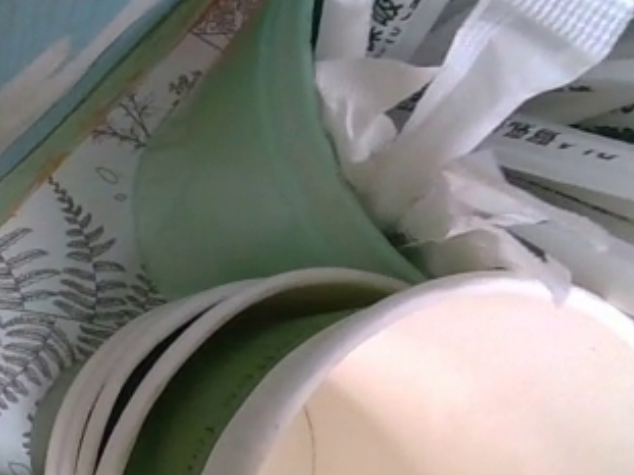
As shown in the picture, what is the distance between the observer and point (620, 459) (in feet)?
0.452

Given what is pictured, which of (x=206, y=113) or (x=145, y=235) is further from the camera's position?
(x=145, y=235)

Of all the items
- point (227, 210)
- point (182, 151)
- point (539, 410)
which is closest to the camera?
point (539, 410)

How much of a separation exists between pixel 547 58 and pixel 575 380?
2.38 inches

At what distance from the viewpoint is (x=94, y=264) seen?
10.99 inches

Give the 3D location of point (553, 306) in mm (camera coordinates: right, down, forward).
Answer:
(33, 10, 119)

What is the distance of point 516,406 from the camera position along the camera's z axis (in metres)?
0.149

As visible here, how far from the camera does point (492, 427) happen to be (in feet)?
0.510

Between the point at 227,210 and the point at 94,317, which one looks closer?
the point at 227,210

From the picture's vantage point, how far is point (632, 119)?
175 mm

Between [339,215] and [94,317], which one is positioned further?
[94,317]

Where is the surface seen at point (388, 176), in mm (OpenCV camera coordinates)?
(11, -10, 136)

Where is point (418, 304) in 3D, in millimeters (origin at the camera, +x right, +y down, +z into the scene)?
(12, 8, 100)

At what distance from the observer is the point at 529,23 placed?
94 millimetres

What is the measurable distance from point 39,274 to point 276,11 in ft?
0.492

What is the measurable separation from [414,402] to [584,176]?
0.179 ft

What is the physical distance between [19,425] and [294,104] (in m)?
0.171

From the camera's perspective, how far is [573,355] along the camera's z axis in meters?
0.130

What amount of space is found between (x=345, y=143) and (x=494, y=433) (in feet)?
0.206

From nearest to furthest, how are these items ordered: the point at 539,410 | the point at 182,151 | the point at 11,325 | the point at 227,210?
the point at 539,410 → the point at 227,210 → the point at 182,151 → the point at 11,325

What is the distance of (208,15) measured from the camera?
0.311 m

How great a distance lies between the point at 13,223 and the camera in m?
0.269

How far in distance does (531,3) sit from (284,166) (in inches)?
2.89
